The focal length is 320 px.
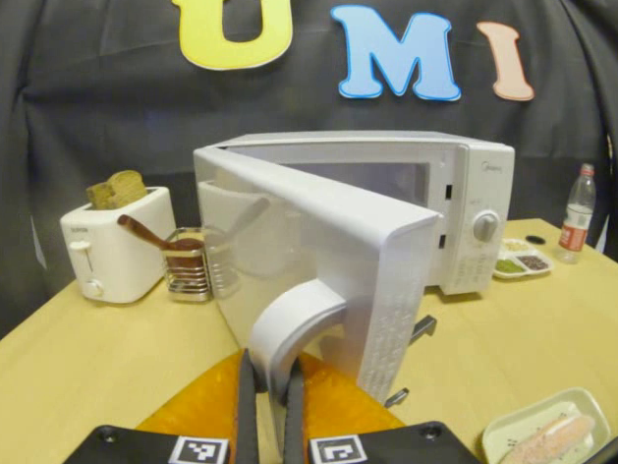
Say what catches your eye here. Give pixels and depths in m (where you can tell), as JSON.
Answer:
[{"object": "pale rectangular plate", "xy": [544, 439]}, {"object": "white toaster", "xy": [117, 255], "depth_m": 0.421}, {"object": "white microwave", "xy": [472, 192], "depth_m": 0.390}, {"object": "small divided dish", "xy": [522, 260], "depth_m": 0.558}, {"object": "plastic bottle", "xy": [577, 213]}, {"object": "wire holder", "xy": [188, 269]}]

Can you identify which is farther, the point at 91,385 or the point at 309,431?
the point at 91,385

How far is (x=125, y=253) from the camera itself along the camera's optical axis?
1.415ft

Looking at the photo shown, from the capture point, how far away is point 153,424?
7.5 centimetres

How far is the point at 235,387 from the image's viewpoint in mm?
105

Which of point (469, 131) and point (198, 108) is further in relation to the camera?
point (469, 131)

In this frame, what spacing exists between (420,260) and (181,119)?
756mm

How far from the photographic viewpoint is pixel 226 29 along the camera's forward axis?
634 mm

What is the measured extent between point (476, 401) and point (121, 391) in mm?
408

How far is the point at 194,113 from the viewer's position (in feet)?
2.275

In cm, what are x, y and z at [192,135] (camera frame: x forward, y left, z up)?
(71.3, 29.0, 27.6)

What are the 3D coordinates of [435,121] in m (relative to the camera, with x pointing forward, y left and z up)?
(0.774, -0.362, 0.338)

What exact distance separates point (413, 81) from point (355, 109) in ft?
0.653

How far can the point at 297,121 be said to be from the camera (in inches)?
29.23

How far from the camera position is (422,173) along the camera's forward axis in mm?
428

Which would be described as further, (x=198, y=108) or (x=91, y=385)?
(x=198, y=108)

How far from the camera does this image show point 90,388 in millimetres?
270

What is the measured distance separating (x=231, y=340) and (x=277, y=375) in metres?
0.316
